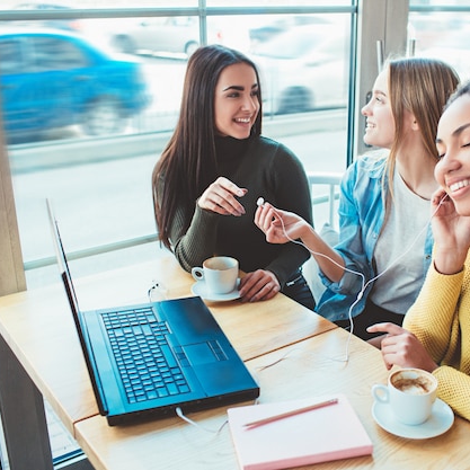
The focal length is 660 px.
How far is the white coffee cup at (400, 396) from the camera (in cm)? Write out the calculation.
Edge pixels: (371, 394), (436, 394)
Real span ≈ 10.9 cm
Span in pixels = 436 - 371 = 65 px
Depth = focal length * real span / span in pixels = 660 * 10.9 / 65 = 110.7 cm
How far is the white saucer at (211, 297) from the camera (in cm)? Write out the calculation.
Edge pixels: (191, 292), (239, 290)
Real span ≈ 11.6 cm
Span in pixels = sqrt((239 - 191)^2 + (292 - 290)^2) = 48 px
Depth = focal length * real span / span in pixels = 660 * 11.6 / 48 = 159.5 cm
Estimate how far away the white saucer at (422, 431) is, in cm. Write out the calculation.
Edge pixels: (374, 420), (454, 418)
Real span ≈ 13.5 cm
Span in pixels = sqrt((454 - 374)^2 + (420 - 418)^2) = 80 px
Depth = focal length * real span / span in pixels = 660 * 13.5 / 80 = 111.4 cm
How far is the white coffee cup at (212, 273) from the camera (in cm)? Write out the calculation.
Edge pixels: (191, 273), (238, 273)
Real span ≈ 11.6 cm
Span in pixels = 238 - 191 = 47 px
Depth = focal length * real span / span in pixels = 660 * 11.6 / 47 = 162.9 cm
